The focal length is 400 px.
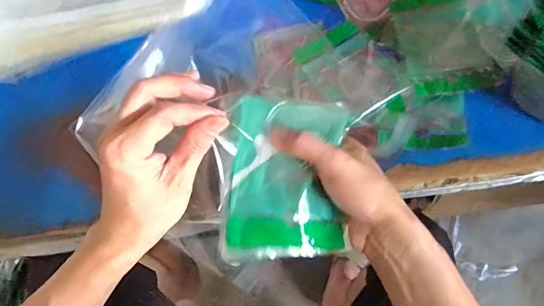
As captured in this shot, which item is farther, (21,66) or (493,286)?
(493,286)

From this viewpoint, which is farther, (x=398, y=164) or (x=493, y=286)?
(x=493, y=286)

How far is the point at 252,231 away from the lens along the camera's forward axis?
0.329m

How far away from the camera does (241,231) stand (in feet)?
1.072

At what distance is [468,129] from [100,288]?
1.355 feet

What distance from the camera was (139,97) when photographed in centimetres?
30.5

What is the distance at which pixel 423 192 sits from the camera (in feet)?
1.509

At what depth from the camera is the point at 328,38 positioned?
0.543 metres

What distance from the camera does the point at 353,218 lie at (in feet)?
1.084

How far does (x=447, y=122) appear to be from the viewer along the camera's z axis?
0.469m

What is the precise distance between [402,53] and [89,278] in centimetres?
43.9

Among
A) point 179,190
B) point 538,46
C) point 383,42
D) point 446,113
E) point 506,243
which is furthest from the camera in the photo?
point 506,243

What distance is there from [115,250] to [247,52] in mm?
314

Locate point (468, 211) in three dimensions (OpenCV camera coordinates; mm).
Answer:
(571, 171, 1125)

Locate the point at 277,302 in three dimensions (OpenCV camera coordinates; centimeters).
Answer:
(1.5, 40.0, 107.9)

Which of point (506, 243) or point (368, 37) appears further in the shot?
point (506, 243)

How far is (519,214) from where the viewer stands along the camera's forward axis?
107.6cm

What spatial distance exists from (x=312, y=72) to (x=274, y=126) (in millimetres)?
186

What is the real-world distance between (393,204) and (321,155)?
70 mm

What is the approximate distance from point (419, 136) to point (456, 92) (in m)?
0.087

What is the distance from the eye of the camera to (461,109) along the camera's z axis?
0.476 meters

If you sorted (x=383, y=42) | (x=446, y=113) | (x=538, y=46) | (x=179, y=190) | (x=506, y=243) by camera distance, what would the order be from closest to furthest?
(x=179, y=190) < (x=538, y=46) < (x=446, y=113) < (x=383, y=42) < (x=506, y=243)

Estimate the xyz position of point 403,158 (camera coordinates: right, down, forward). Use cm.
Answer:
(15.2, 0.7, 45.3)
